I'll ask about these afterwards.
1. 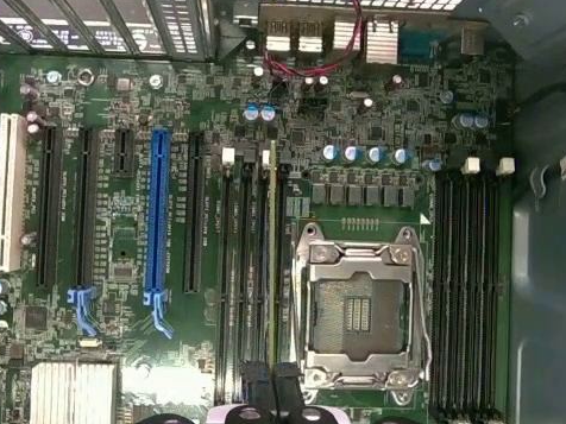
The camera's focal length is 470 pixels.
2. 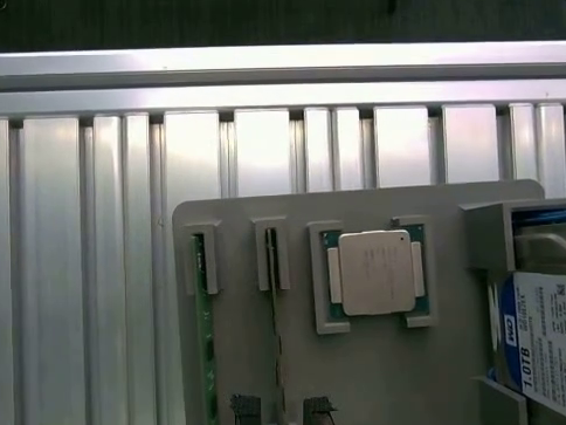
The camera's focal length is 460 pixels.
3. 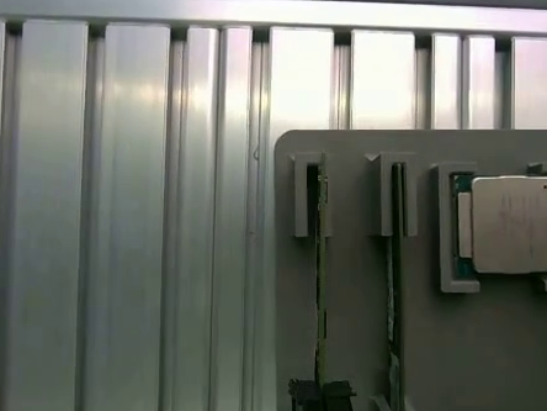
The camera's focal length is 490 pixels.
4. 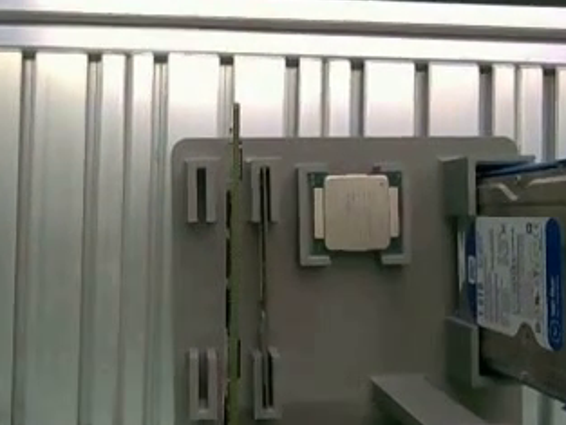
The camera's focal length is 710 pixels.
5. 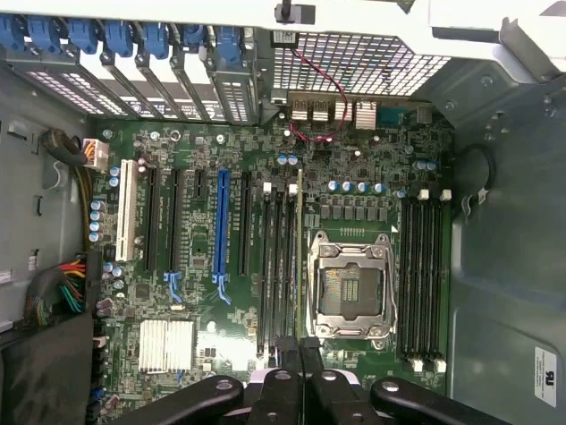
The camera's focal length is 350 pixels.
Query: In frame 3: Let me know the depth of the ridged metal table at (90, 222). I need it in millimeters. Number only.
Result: 236
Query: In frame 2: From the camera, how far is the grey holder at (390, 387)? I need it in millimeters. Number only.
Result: 248
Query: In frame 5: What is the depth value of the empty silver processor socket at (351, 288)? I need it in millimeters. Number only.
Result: 312
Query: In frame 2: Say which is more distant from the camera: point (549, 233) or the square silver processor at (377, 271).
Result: square silver processor at (377, 271)
